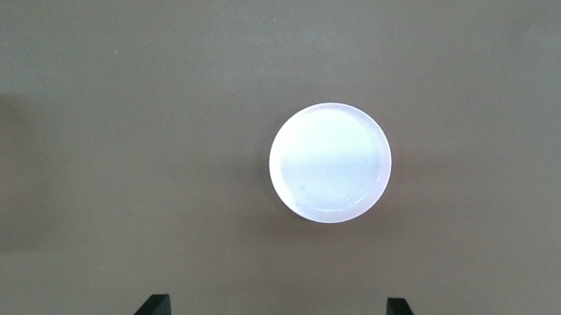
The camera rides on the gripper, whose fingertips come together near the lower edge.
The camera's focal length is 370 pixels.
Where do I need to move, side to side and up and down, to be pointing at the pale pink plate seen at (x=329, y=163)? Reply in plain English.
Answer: I'd say 51 mm right and 26 mm up.
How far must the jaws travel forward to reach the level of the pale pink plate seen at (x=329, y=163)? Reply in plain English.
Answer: Approx. 409 mm.
